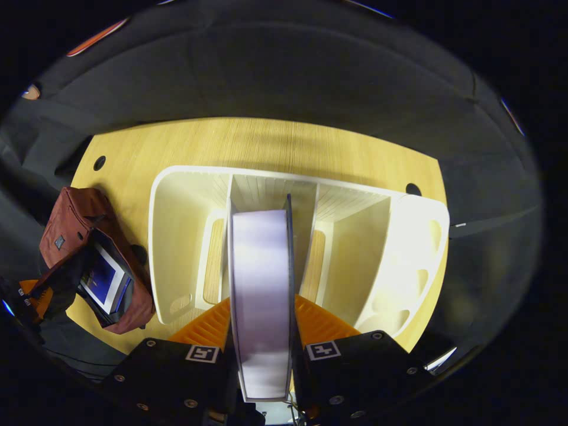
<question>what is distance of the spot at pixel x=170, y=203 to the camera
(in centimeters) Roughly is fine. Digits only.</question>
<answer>20</answer>
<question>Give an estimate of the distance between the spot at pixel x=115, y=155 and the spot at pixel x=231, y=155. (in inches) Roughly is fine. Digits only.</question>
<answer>14</answer>
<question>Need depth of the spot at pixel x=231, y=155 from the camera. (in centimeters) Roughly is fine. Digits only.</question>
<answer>37</answer>
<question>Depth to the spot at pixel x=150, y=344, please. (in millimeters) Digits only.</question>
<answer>52</answer>
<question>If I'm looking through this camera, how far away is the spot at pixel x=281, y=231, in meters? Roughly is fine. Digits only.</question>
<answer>0.12</answer>
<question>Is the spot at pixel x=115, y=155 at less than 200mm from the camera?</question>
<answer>no</answer>
